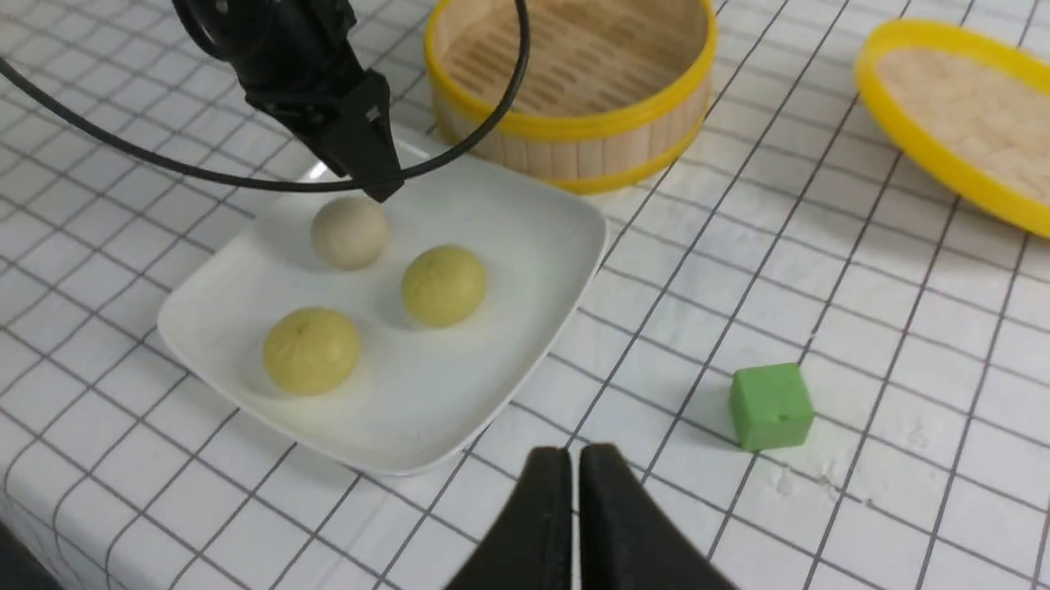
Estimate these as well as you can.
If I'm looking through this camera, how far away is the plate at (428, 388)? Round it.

About 45 centimeters

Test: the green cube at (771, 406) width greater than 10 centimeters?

No

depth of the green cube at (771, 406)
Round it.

About 40 centimeters

